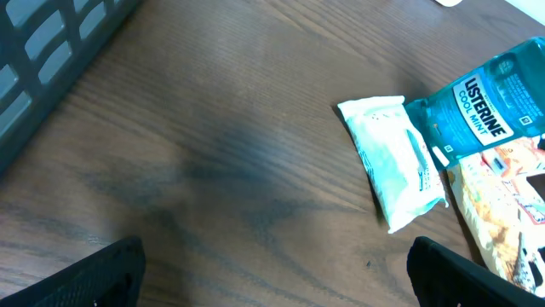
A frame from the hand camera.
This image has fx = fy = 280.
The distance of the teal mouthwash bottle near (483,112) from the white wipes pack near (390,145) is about 77 mm.
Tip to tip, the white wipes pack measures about 115 mm.
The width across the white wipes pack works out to 57 mm.
